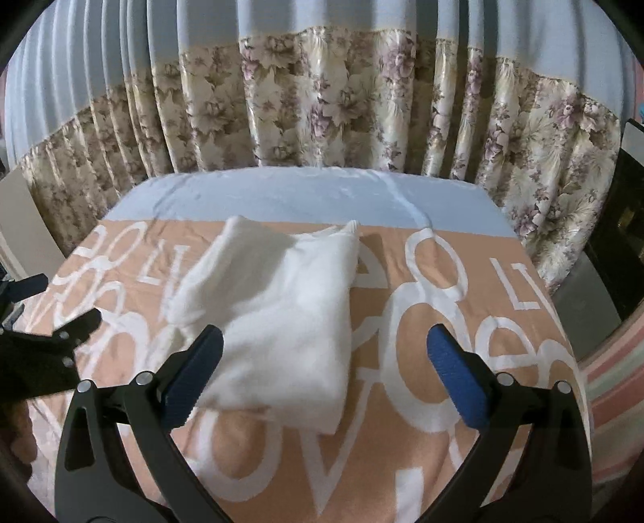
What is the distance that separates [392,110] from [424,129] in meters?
0.14

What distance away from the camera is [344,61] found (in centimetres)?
54.2

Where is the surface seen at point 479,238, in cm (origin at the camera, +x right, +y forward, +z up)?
(29.9, 40.3, 3.6)

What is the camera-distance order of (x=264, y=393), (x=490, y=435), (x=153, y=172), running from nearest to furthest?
1. (x=490, y=435)
2. (x=264, y=393)
3. (x=153, y=172)

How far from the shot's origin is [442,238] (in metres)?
0.40

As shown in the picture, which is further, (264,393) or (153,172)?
(153,172)

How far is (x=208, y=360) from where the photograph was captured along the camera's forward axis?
93mm

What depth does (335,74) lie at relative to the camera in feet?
1.80

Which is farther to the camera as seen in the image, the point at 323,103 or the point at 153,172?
the point at 153,172

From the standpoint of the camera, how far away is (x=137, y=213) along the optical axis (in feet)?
1.64

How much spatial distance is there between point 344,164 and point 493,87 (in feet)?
1.88

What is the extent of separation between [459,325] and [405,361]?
9.2cm

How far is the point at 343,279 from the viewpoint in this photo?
0.27 metres

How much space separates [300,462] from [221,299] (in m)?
0.18

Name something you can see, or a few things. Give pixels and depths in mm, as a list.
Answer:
- flowered curtain (322, 101): 590 mm
- table (281, 192): 527 mm

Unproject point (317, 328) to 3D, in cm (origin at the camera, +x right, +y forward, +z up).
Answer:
(-0.5, 22.9, -6.8)

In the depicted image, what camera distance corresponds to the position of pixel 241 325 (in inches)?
9.47

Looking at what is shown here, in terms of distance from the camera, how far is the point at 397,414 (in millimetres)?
205
